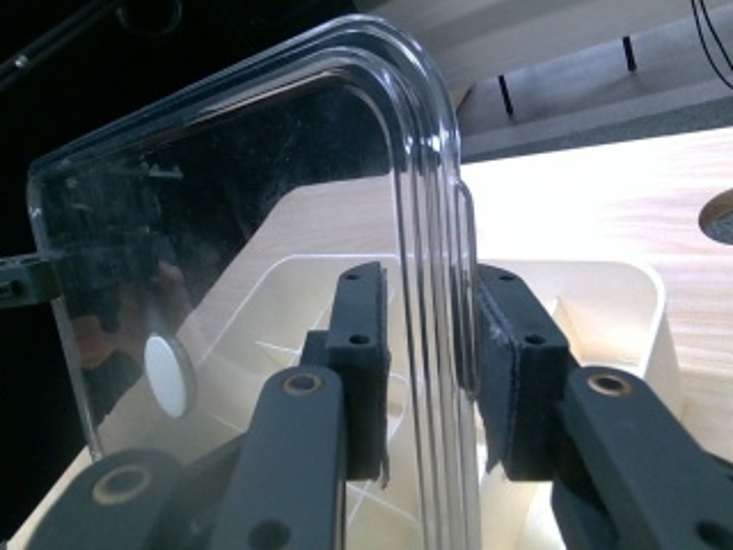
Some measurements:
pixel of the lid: (241, 195)
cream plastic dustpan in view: no
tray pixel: (631, 285)
